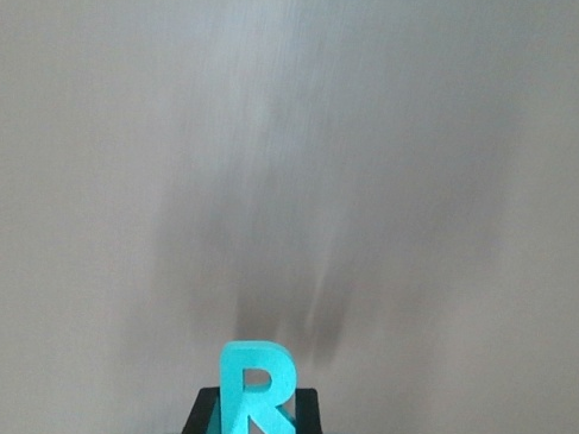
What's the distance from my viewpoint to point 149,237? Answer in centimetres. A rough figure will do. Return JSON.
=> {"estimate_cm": 19}
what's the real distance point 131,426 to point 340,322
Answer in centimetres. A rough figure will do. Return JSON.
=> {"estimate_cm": 10}
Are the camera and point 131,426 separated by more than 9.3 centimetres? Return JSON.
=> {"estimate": true}
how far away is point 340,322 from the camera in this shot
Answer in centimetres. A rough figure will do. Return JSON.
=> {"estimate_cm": 19}
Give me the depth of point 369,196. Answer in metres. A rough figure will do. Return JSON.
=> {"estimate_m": 0.19}
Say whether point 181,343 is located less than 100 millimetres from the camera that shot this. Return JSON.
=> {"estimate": false}
